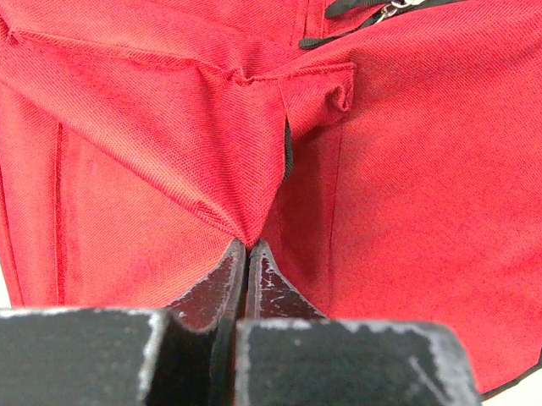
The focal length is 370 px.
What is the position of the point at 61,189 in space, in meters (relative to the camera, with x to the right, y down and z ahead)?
(-0.147, -0.009, 0.254)

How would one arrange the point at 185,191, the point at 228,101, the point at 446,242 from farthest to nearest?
the point at 446,242 > the point at 228,101 > the point at 185,191

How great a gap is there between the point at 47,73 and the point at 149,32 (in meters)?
0.057

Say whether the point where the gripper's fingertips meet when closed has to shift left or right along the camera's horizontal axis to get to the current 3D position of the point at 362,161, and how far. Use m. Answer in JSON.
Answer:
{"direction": "right", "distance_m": 0.065}

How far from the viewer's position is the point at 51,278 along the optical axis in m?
0.267

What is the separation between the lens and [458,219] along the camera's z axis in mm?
237

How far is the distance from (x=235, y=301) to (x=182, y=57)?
0.148 meters

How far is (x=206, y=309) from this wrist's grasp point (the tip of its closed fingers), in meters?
0.071

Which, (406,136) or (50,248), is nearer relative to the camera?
(406,136)

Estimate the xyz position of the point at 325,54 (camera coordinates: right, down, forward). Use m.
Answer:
(0.029, -0.080, 0.196)

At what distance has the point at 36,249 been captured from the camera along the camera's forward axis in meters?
0.266

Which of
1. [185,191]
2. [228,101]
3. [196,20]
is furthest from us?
[196,20]

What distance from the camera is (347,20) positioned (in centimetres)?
21.7

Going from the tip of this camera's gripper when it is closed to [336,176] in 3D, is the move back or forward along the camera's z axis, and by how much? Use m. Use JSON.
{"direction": "forward", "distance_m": 0.085}

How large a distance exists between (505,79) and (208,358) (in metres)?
0.226

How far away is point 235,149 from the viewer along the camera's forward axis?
16.7 cm

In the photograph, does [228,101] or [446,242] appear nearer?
[228,101]

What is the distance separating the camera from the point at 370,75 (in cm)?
20.4

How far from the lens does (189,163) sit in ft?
0.519

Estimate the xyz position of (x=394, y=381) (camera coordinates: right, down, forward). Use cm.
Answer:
(1.0, 1.5, 3.0)

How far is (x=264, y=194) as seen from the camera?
0.496 ft

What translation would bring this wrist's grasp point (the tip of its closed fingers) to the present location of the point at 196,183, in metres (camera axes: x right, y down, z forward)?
(-0.024, -0.027, 0.003)

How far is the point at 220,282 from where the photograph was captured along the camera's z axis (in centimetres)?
9.6

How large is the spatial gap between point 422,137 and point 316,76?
80 mm

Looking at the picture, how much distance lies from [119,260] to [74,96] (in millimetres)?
111

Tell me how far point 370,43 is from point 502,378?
0.783 ft

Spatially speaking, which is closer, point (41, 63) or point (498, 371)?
point (41, 63)
